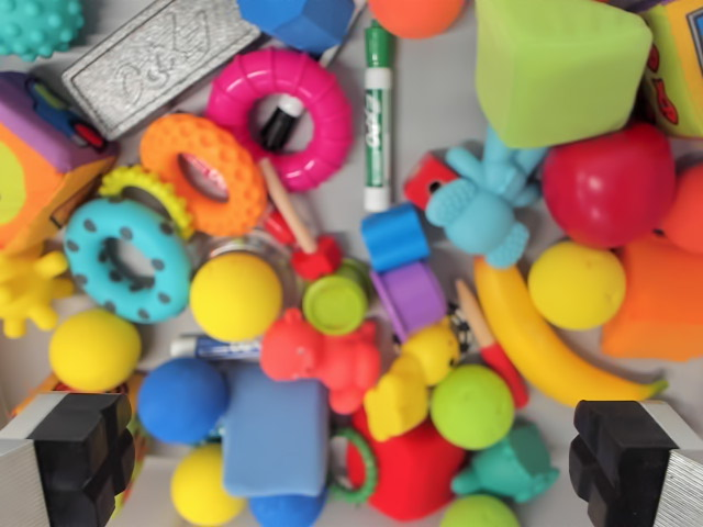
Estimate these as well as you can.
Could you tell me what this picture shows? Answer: A robot gripper's two jaws are poised over a jumble of colorful toys, including balls, rings, blocks and animal figures, with a few markers mixed in.
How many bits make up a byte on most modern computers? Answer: Eight bits
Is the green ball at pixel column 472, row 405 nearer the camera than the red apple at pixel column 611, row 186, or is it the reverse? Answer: The red apple
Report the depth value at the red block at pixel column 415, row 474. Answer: 0.418 m
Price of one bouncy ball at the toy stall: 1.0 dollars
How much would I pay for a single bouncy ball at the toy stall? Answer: A single bouncy ball costs 1.0 dollars.
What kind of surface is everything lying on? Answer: A plain light gray surface
